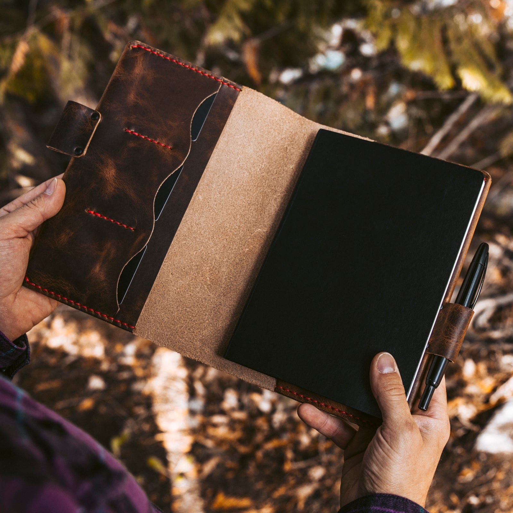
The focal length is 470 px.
The black notebook cover at (356, 267) is roughly 14.4 centimetres across.
In real life, the black notebook cover at (356, 267) is about 21.2 centimetres long.
The leather notebook cover at (178, 206) measures 30.1 centimetres across.
The length of the black pen is about 14.2 centimetres.
